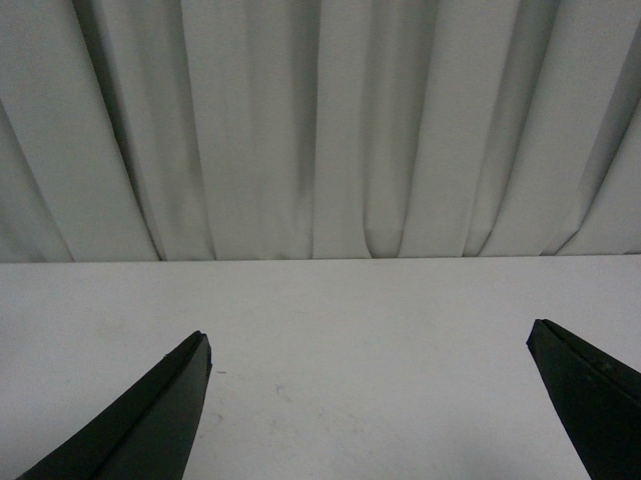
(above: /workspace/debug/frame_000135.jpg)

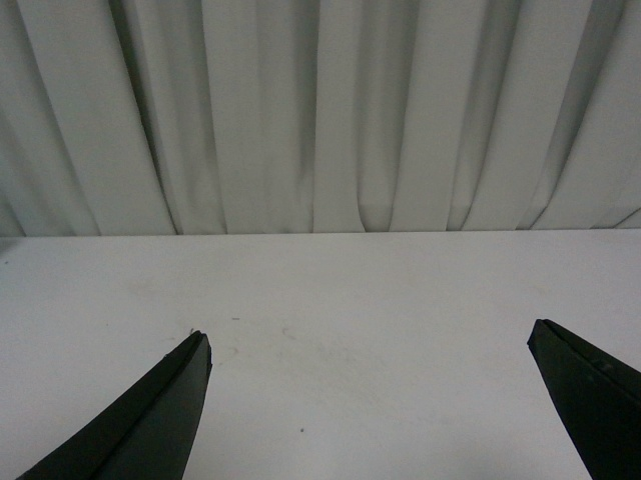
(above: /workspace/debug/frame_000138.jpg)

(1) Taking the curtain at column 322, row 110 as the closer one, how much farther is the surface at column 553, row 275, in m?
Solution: about 0.093 metres
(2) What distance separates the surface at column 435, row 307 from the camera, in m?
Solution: about 0.506 metres
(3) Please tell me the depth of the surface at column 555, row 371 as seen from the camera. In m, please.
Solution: about 0.090 metres
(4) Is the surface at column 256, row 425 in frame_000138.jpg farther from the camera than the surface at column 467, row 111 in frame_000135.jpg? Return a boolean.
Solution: false
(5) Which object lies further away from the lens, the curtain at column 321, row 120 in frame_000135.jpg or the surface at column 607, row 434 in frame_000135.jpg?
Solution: the curtain at column 321, row 120 in frame_000135.jpg
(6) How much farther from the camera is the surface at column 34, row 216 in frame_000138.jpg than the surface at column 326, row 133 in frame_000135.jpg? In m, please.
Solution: 0.123 metres
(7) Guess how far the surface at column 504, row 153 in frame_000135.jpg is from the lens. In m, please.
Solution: about 0.495 metres
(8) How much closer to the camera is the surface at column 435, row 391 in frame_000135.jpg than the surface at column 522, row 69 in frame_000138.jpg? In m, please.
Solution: 0.101 metres
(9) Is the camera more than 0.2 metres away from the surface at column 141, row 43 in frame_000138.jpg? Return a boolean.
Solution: true
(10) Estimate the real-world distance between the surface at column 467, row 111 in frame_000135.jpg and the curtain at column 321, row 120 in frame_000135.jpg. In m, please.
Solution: about 0.165 metres
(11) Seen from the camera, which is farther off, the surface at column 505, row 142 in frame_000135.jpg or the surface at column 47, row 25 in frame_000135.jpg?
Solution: the surface at column 505, row 142 in frame_000135.jpg
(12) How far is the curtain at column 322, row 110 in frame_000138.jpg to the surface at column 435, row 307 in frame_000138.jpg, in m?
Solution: about 0.285 metres
